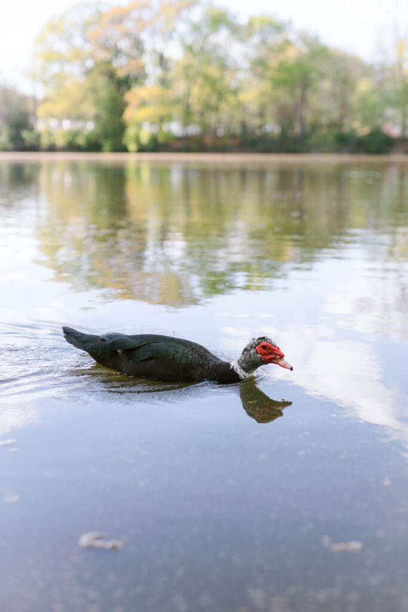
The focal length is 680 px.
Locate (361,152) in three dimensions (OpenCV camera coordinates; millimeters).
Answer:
(14011, -13718, 60500)

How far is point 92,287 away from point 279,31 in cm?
6111

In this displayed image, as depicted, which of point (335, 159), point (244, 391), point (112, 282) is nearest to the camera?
point (244, 391)

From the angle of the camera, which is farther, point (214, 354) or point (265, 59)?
point (265, 59)

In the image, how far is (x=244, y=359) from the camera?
5.07 meters

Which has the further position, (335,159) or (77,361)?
(335,159)

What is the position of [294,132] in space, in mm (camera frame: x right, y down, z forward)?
(8775, -16714, 65562)

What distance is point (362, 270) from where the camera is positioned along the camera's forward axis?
935 cm

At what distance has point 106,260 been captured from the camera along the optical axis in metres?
10.0

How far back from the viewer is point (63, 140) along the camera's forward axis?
65.1m

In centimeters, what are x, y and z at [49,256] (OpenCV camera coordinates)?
(-232, -75, 1020)

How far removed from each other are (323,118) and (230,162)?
22893 millimetres

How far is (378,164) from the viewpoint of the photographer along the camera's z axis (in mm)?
48688

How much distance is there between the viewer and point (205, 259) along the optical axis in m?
10.2

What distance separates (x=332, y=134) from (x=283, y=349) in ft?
194

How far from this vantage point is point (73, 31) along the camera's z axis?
216 ft

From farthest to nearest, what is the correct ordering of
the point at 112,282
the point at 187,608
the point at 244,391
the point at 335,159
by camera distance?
1. the point at 335,159
2. the point at 112,282
3. the point at 244,391
4. the point at 187,608

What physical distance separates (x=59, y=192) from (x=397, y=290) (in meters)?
15.3

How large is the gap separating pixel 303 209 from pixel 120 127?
170 feet

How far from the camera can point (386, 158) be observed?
5791 centimetres

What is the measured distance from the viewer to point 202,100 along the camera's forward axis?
6103 cm

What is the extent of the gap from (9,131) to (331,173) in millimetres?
45880

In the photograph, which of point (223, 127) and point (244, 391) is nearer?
point (244, 391)
